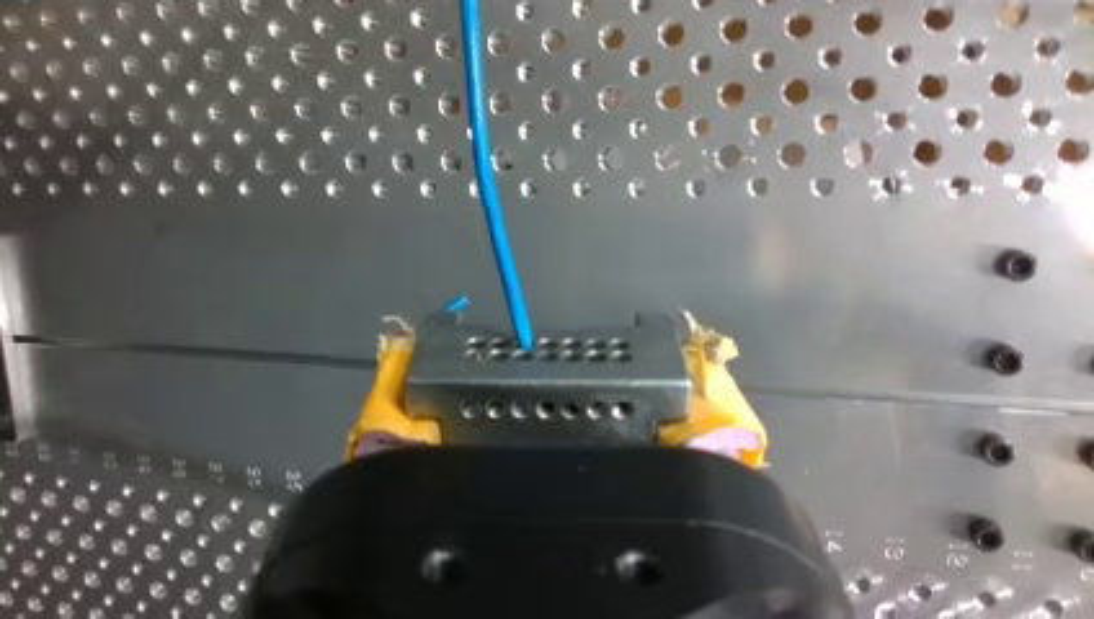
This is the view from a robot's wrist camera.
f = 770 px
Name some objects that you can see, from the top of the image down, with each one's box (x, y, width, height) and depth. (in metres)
1. black screw: [993, 250, 44, 31]; 0.239 m
2. black screw: [983, 343, 41, 34]; 0.245 m
3. black screw: [978, 433, 39, 34]; 0.250 m
4. black screw: [968, 518, 38, 34]; 0.258 m
5. black screw: [1071, 531, 23, 31]; 0.250 m

